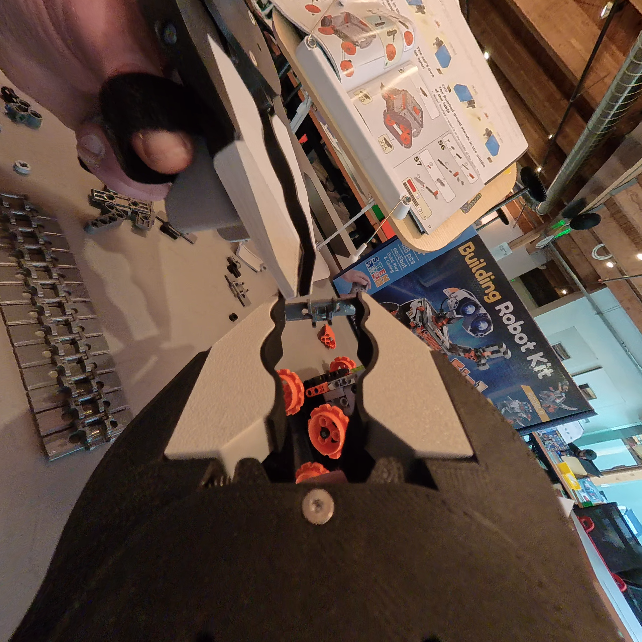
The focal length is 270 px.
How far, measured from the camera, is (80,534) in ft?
0.160

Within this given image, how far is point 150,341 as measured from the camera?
192 mm

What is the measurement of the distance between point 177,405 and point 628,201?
6.376 meters

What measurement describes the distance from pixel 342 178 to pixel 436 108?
182.0 centimetres

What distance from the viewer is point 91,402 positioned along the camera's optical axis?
150mm

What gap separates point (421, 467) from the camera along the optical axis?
6.3 cm

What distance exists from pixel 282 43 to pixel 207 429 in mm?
402

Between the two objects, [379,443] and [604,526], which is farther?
[604,526]

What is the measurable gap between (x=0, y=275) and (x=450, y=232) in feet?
1.357

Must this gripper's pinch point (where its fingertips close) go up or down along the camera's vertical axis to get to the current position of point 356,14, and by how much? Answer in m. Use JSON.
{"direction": "up", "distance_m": 0.336}

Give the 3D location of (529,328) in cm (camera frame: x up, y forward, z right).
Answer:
(-1.0, 34.1, 26.4)

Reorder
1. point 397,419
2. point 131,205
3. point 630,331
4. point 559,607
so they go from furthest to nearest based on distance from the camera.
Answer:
point 630,331
point 131,205
point 397,419
point 559,607

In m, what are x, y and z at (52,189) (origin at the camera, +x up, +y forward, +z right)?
(0.092, 0.189, -0.188)

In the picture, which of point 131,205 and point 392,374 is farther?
point 131,205

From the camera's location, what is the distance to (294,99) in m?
2.093

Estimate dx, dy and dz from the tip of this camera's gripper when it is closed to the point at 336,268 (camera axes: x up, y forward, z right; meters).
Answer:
(0.092, 0.388, 0.031)

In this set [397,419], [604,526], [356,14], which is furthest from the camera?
[604,526]

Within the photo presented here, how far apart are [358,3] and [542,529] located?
1.618 ft

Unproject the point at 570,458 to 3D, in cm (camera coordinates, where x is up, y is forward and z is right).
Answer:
(-199.5, 391.5, 362.8)

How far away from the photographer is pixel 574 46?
3.156 metres

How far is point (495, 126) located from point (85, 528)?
53.9 centimetres

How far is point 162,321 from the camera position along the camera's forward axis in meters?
0.206

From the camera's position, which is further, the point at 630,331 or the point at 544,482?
the point at 630,331

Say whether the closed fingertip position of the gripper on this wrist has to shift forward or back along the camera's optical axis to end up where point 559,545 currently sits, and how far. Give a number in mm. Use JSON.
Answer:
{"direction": "back", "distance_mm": 104}

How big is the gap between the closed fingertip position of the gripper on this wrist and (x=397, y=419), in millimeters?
94

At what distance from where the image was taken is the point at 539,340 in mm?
336

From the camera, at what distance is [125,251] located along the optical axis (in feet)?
0.687
